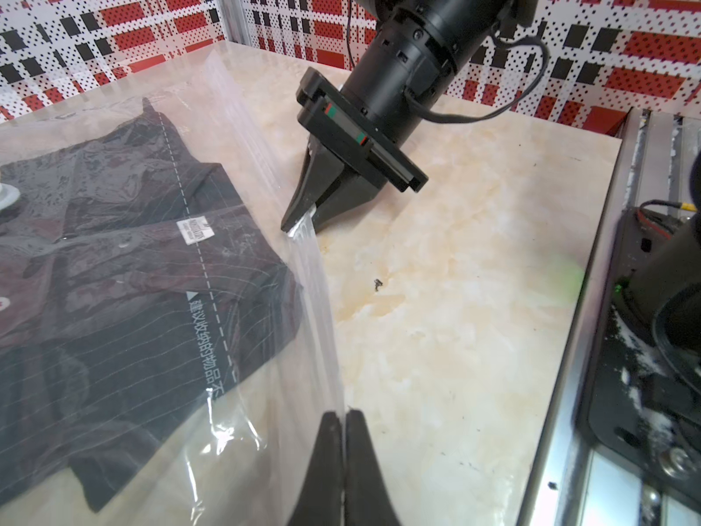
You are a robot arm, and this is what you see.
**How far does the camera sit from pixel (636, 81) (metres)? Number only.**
0.36

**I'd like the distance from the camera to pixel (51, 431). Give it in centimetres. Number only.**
15

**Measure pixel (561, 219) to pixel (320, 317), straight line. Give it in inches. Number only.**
9

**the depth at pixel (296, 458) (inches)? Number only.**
6

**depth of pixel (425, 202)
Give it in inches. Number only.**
11

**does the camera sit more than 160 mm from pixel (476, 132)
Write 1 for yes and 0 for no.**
1

